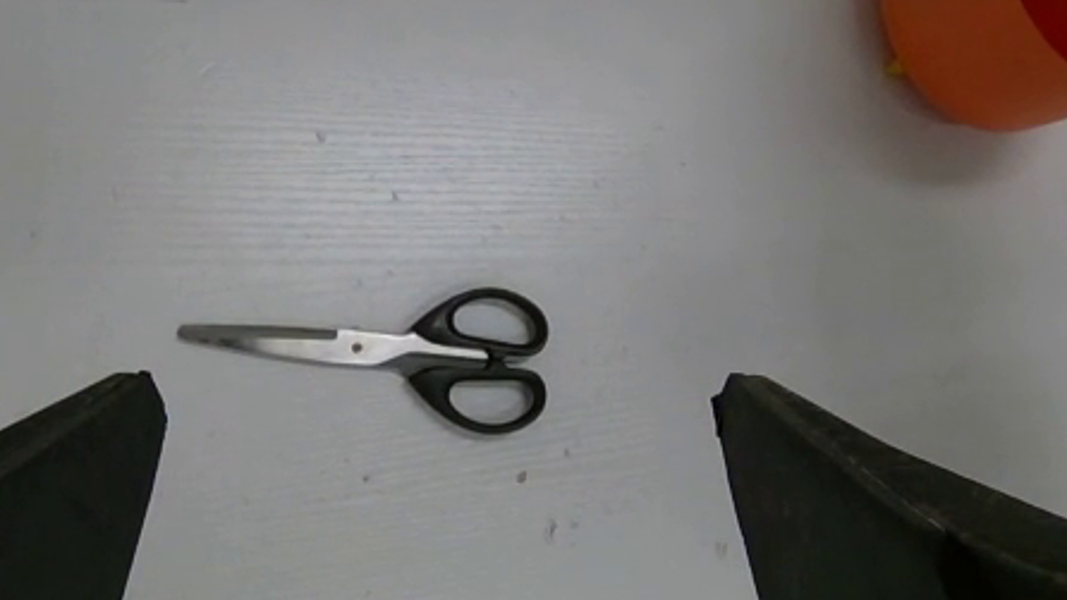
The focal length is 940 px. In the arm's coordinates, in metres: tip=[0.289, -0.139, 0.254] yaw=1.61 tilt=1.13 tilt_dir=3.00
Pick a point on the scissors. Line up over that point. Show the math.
Scissors: at (434, 354)
Where the gripper would land: (247, 452)
Error right in the picture: about 0.077 m
Error up in the picture: about 0.042 m
Picture right, in the arm's axes = (cos(yaw), sin(yaw)) = (cos(1.61), sin(1.61)) = (-0.039, 0.999)
Picture up, in the arm's axes = (-sin(yaw), cos(yaw)) = (-0.999, -0.039)
Move = error right * picture right + error up * picture up = 0.077 * (-0.039, 0.999) + 0.042 * (-0.999, -0.039) = (-0.045, 0.075) m
Target = tip + move = (0.289, -0.139) + (-0.045, 0.075) = (0.244, -0.064) m
Distance to move = sqrt((-0.045)^2 + 0.075^2) = 0.087 m
Lined up already (within 0.02 m)? 0.087 >= 0.02, so no
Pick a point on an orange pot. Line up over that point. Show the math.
Orange pot: at (1013, 37)
Where the gripper would land: (247, 452)
Error right in the picture: about 0.344 m
Error up in the picture: about 0.199 m
Picture right, in the arm's axes = (cos(yaw), sin(yaw)) = (cos(1.61), sin(1.61)) = (-0.039, 0.999)
Picture up, in the arm's axes = (-sin(yaw), cos(yaw)) = (-0.999, -0.039)
Move = error right * picture right + error up * picture up = 0.344 * (-0.039, 0.999) + 0.199 * (-0.999, -0.039) = (-0.212, 0.336) m
Target = tip + move = (0.289, -0.139) + (-0.212, 0.336) = (0.077, 0.197) m
Distance to move = sqrt((-0.212)^2 + 0.336^2) = 0.397 m
Lined up already (within 0.02 m)? 0.397 >= 0.02, so no
